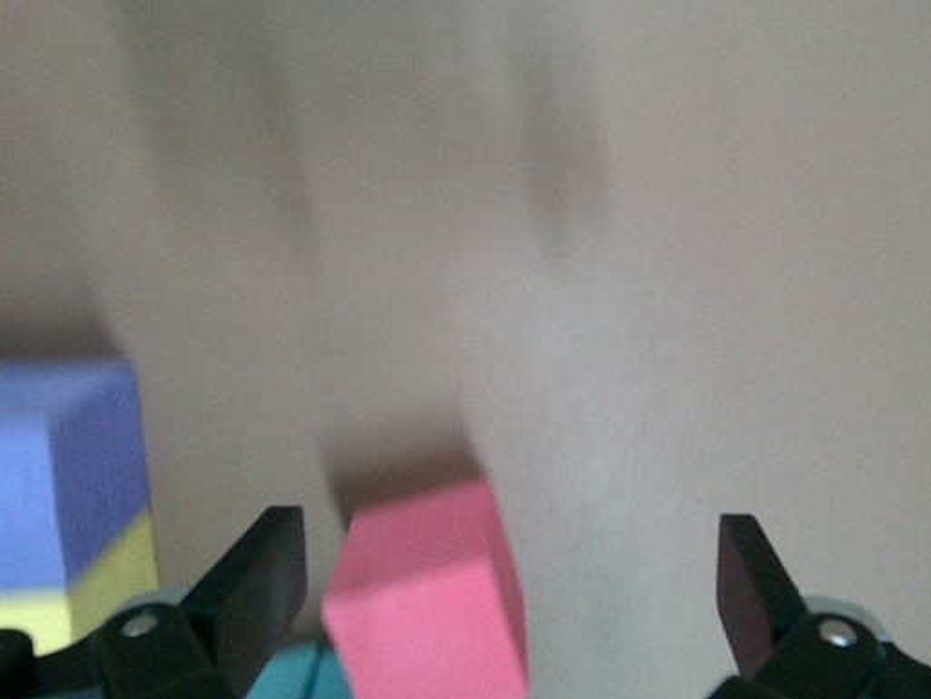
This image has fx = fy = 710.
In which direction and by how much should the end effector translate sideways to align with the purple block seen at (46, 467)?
The lateral offset of the purple block seen at (46, 467) from the gripper fingertips is 15.2 centimeters left.
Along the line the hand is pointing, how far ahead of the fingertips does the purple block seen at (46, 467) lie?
Counting only the direction the gripper points, the purple block seen at (46, 467) is ahead of the jaw tips by 5.7 centimeters.
